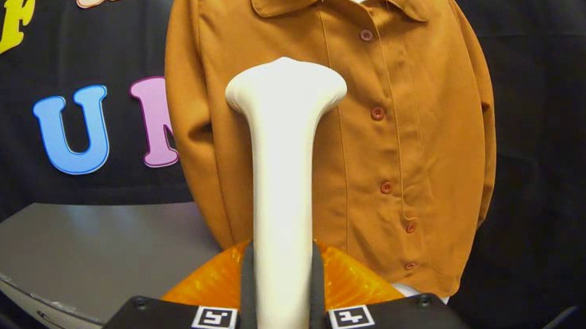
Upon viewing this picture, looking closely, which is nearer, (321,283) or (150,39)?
(321,283)

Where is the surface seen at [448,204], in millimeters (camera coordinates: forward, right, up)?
(299, 205, -68)

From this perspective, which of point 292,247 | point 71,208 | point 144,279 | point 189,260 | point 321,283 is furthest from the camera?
point 71,208

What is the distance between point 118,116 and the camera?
660mm

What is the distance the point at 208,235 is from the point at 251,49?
0.260 meters

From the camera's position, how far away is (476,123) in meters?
0.277

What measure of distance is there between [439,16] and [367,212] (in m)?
0.299

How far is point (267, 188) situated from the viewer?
13.5cm

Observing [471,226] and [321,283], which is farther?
[471,226]

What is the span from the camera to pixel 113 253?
26.3cm

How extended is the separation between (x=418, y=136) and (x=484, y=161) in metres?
0.129

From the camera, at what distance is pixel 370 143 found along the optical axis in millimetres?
258

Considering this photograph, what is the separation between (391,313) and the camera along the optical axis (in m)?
0.067

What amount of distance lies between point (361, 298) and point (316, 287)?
19 millimetres

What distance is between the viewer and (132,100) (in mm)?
662

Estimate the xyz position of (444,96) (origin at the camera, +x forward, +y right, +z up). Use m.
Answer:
(0.270, 0.187, 0.089)

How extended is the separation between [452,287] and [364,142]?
0.997 ft

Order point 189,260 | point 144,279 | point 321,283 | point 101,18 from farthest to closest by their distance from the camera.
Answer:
point 101,18 → point 189,260 → point 144,279 → point 321,283

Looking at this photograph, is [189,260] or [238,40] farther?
[189,260]

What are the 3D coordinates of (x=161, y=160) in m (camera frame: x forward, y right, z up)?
(0.739, -0.403, 0.003)

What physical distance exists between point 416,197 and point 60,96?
0.973 m

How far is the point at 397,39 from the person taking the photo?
24.9 centimetres

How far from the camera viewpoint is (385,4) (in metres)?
0.232
